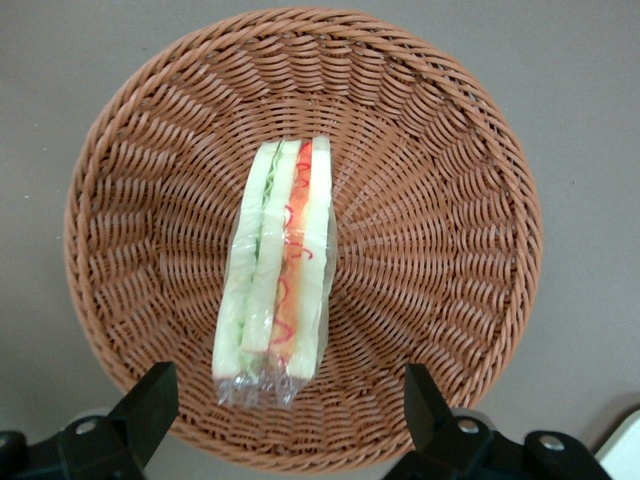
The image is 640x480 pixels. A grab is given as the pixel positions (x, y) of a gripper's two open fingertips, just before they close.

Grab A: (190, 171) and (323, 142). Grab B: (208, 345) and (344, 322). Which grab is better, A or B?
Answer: B

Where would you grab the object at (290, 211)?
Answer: [[189, 306], [362, 308]]

